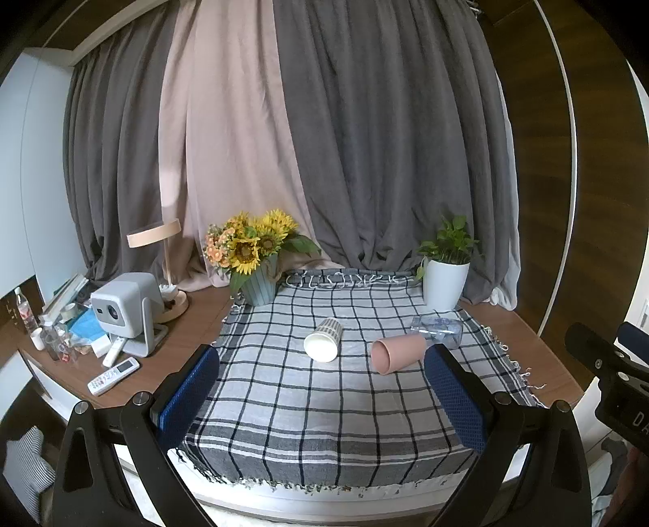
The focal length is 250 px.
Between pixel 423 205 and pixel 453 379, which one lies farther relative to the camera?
pixel 423 205

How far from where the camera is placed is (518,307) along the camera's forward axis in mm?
618

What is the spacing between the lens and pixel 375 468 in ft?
0.991

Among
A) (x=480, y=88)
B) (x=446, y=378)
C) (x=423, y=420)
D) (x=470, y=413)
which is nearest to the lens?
(x=470, y=413)

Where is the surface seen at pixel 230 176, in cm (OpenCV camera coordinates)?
(-28.6, -30.8, 69.9)

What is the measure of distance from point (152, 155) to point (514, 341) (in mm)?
1286

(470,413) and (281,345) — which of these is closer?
(470,413)

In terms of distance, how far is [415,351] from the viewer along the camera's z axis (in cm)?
46.6

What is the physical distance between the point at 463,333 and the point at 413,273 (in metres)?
0.312

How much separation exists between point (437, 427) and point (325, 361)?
0.272 metres

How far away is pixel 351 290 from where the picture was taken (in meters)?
0.818

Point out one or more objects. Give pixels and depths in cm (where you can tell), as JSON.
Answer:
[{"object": "checked cloth", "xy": [325, 410], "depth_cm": 39.7}, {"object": "white paper cup", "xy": [323, 339], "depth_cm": 49.7}, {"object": "clear plastic bottle", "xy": [438, 329]}, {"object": "white planter", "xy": [444, 284], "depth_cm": 63.2}, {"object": "sunflower pot", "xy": [260, 286], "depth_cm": 71.0}, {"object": "pink cup", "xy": [398, 354], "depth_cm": 44.7}]

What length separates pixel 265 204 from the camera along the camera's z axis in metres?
0.766

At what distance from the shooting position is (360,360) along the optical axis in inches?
20.13

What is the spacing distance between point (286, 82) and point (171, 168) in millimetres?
473

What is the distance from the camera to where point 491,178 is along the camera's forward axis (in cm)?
56.0

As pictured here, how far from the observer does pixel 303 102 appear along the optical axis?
618 millimetres

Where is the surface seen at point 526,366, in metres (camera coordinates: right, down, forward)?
(0.490, 0.219, 0.417)
